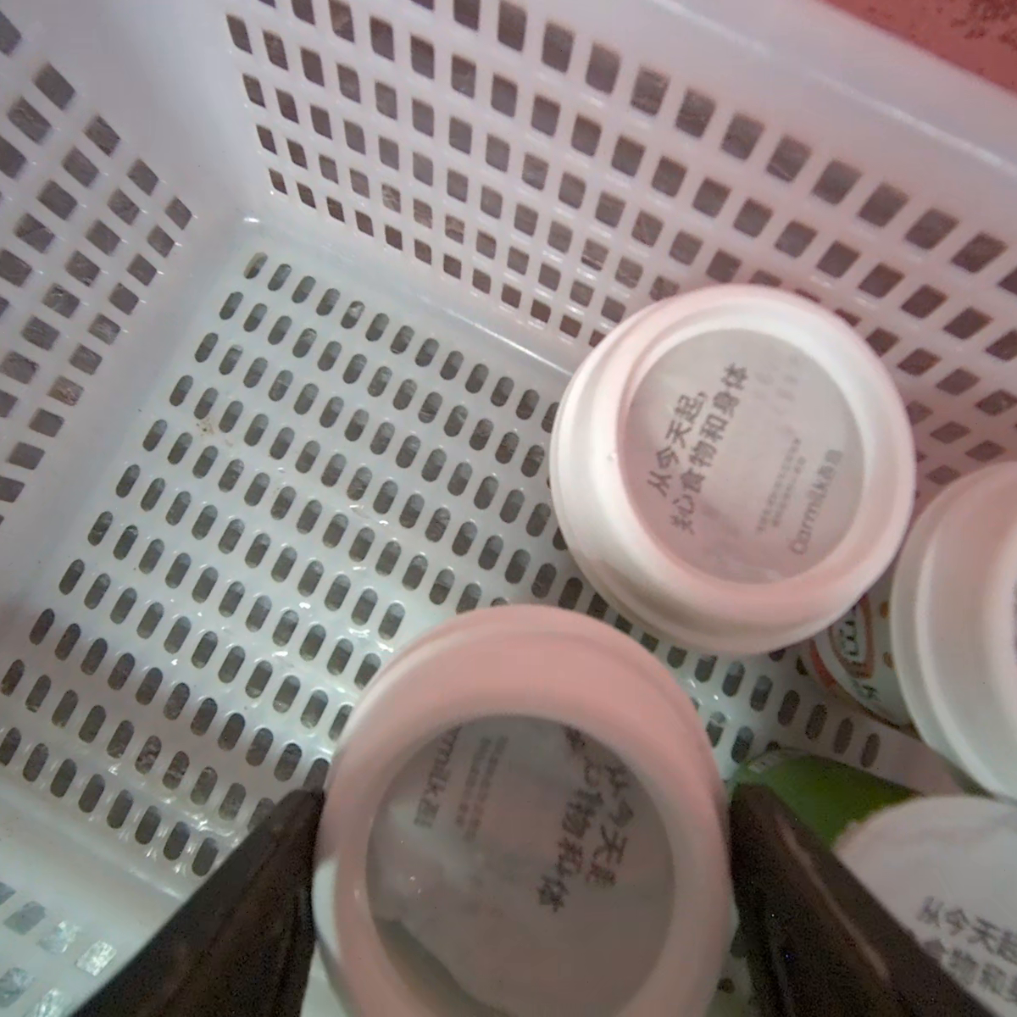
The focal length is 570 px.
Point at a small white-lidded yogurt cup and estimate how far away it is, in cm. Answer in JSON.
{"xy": [730, 464], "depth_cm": 12.2}
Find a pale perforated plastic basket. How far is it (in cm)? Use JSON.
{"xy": [171, 287], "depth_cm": 18.7}
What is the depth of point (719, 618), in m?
0.11
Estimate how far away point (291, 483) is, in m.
0.18
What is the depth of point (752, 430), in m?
0.12
